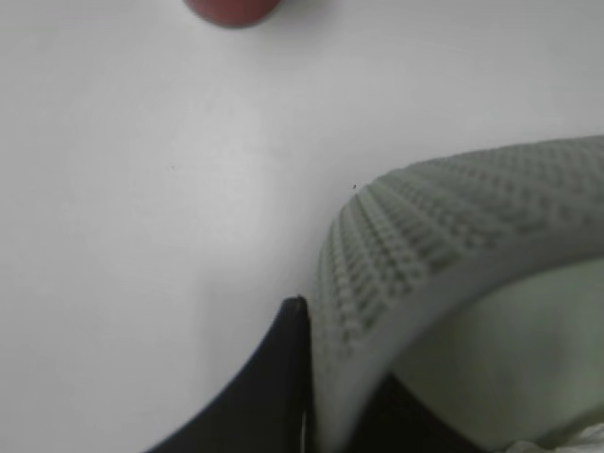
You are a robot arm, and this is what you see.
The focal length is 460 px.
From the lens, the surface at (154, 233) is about 24.3 centimetres away.
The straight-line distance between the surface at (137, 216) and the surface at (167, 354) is 7.5 centimetres.
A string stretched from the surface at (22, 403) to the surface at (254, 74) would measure 21.1 centimetres.
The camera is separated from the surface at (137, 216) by 24.2 centimetres.
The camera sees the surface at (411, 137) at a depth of 24.6 centimetres.
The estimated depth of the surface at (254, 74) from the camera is 24.0 centimetres.
